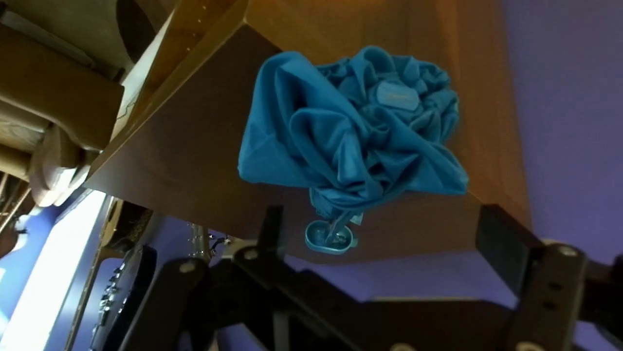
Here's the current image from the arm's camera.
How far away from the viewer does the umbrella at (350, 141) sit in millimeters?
164mm.
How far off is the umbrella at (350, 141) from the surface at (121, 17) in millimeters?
2191mm.
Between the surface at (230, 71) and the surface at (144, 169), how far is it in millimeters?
198mm.
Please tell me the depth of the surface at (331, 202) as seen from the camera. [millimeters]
217mm.
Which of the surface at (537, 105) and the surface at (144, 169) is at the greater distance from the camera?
The surface at (537, 105).
